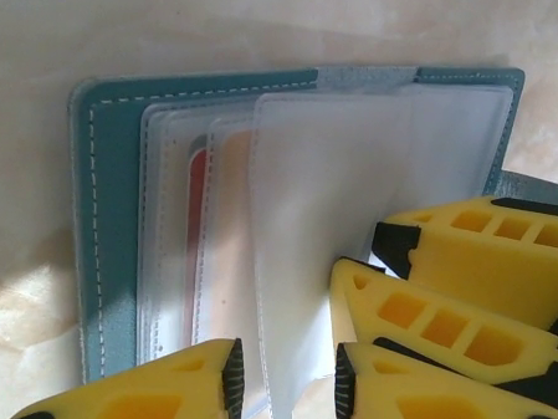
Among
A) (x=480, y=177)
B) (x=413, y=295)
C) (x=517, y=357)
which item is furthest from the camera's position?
(x=480, y=177)

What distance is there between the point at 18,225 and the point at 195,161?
3.7cm

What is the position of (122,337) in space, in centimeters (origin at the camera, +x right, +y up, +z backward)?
(-3.6, -3.0, -11.6)

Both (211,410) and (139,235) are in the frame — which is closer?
(211,410)

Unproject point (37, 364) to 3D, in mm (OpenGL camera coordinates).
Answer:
(-53, -34, -109)

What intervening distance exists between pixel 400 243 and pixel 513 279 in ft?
0.111

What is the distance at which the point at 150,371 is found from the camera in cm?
7.7

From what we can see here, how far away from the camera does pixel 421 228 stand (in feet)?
0.480

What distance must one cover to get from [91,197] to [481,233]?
104 mm

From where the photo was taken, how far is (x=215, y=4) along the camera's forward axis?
0.320ft

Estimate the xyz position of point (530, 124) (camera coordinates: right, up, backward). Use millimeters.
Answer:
(108, 36, -205)

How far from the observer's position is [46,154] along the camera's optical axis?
0.298 feet

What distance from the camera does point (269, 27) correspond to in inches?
4.24

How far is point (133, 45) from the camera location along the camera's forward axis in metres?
0.091

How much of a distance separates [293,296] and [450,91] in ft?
0.268

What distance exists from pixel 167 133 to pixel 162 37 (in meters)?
0.019

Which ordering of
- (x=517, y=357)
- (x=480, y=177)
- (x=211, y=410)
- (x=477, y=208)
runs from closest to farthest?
(x=211, y=410) → (x=517, y=357) → (x=477, y=208) → (x=480, y=177)

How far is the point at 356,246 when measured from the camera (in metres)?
0.152

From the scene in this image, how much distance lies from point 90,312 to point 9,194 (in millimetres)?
32

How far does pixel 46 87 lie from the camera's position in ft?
0.281

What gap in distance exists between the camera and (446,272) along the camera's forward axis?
0.147m

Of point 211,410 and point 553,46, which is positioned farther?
point 553,46
